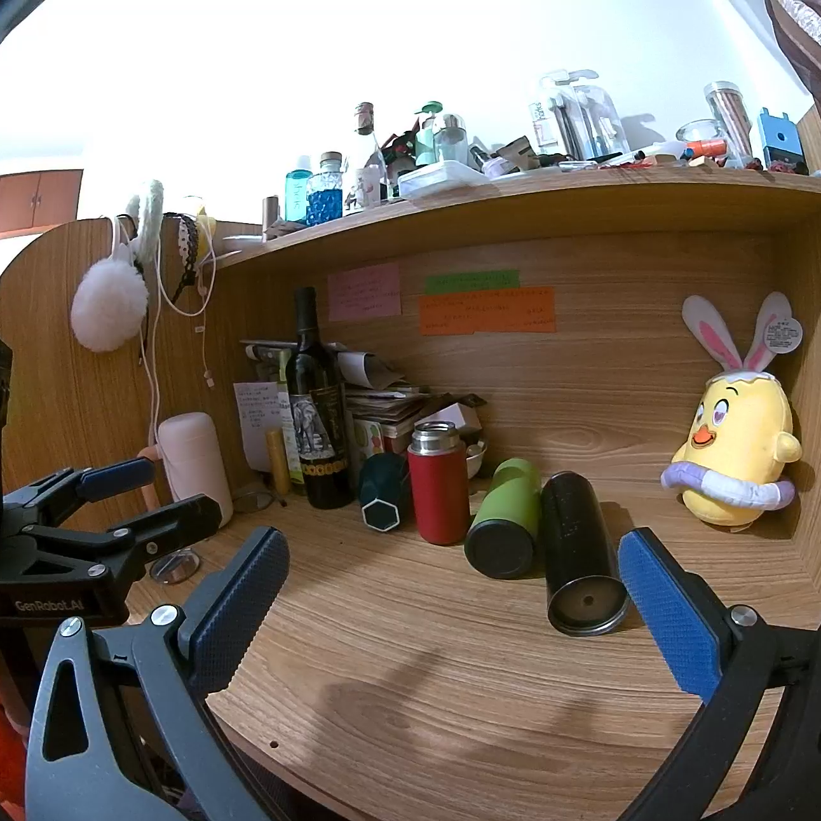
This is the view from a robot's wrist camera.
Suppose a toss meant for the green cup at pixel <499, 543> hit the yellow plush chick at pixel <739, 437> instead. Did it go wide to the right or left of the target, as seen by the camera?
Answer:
right
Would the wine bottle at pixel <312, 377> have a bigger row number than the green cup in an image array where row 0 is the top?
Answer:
no
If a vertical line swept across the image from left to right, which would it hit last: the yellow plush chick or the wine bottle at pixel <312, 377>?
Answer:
the yellow plush chick
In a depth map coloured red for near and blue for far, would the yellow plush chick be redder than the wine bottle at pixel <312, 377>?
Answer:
yes
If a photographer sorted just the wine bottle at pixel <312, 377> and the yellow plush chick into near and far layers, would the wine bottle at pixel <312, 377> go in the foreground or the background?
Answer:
the background
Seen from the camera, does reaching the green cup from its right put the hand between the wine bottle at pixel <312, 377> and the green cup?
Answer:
no
